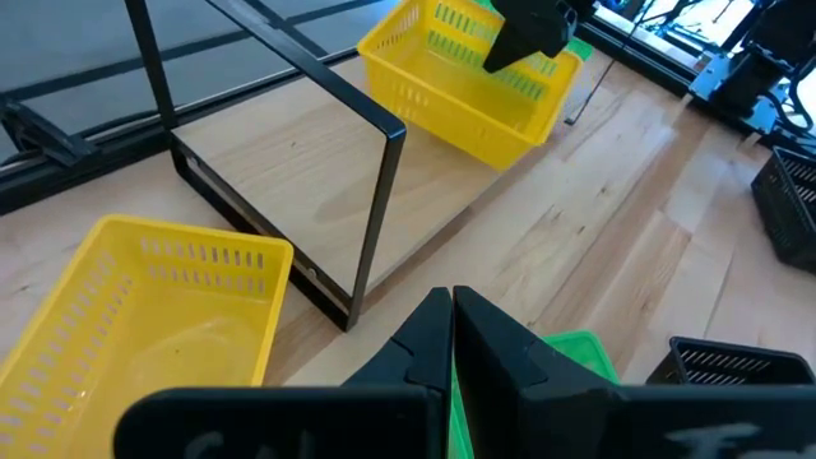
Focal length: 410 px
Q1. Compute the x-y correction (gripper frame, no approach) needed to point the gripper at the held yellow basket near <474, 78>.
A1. 5.1 cm to the right / 6.1 cm up

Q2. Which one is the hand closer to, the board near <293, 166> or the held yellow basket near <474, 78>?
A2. The board

